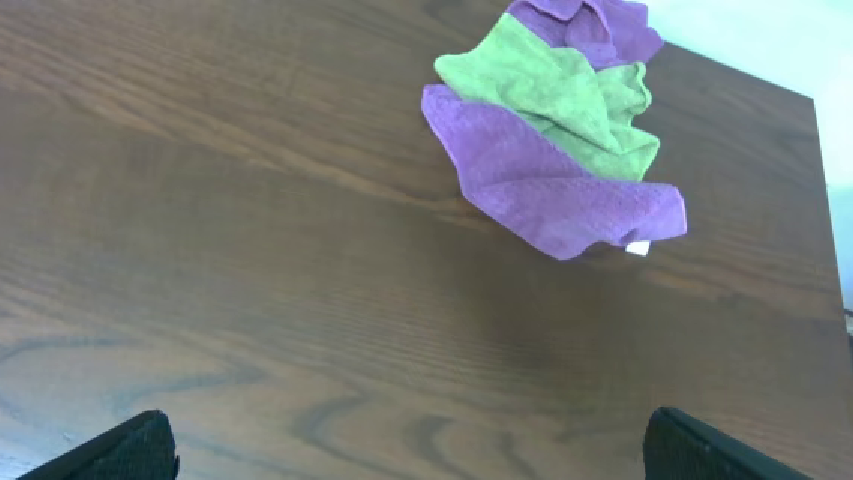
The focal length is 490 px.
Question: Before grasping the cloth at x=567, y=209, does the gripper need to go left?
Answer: no

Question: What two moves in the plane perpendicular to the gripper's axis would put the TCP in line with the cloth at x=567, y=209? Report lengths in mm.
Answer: right: 148 mm and down: 64 mm

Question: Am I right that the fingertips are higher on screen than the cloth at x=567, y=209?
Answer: no

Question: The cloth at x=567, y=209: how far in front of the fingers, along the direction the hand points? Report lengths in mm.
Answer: 353 mm

